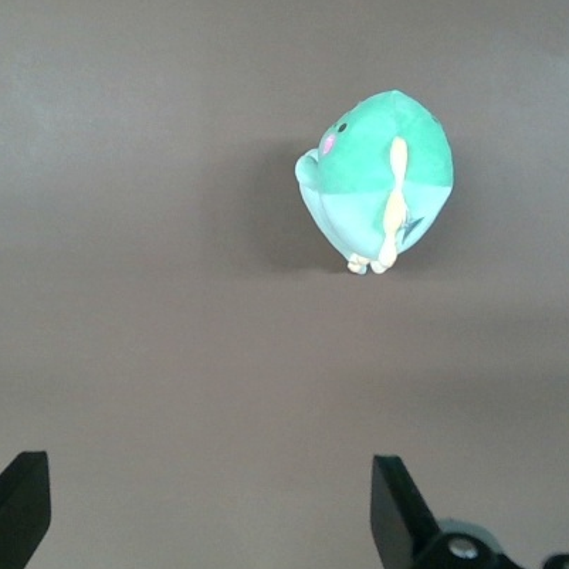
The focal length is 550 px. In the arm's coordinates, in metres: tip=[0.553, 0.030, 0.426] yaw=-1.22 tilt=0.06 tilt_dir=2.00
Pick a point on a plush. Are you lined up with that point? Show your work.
Plush: at (376, 182)
Where the gripper would land: (262, 276)
Gap right in the image ≈ 0.089 m
Gap up in the image ≈ 0.093 m
Image right, in the arm's axes = (cos(yaw), sin(yaw)) = (cos(-1.22), sin(-1.22)) = (0.344, -0.939)
Image up, in the arm's axes = (-sin(yaw), cos(yaw)) = (0.939, 0.344)
Move = gap right × image right + gap up × image up = 0.089 × (0.344, -0.939) + 0.093 × (0.939, 0.344) = (0.118, -0.052) m
Goal = tip + move = (0.553, 0.030) + (0.118, -0.052) = (0.671, -0.022) m
Length of the move = √(0.118² + (-0.052)²) = 0.129 m
Lined up (within 0.02 m)? 0.129 ≥ 0.02, so no
